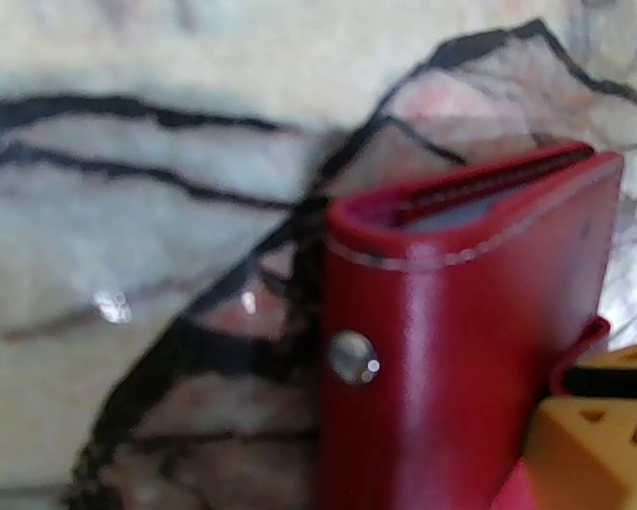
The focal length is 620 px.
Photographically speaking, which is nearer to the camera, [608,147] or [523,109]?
[523,109]

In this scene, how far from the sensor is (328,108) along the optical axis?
0.070 meters

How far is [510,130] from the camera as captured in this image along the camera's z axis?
0.096 metres

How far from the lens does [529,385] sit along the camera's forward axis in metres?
0.099

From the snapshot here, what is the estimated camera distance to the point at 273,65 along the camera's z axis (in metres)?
0.063

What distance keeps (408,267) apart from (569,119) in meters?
0.065

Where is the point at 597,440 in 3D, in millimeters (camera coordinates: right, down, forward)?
(43, 28, 85)

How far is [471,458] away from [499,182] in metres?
0.041

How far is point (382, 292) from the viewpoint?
0.216 ft

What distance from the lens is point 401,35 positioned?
2.89 inches

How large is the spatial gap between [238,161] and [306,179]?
10mm

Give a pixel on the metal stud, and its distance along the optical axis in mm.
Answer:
[352, 361], 70 mm

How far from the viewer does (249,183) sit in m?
0.066

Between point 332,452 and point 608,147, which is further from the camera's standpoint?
point 608,147

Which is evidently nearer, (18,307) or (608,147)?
(18,307)

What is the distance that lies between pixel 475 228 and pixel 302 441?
39 mm

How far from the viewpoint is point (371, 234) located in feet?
0.211

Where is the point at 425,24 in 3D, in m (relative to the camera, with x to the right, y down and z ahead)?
(0.014, -0.030, 0.076)
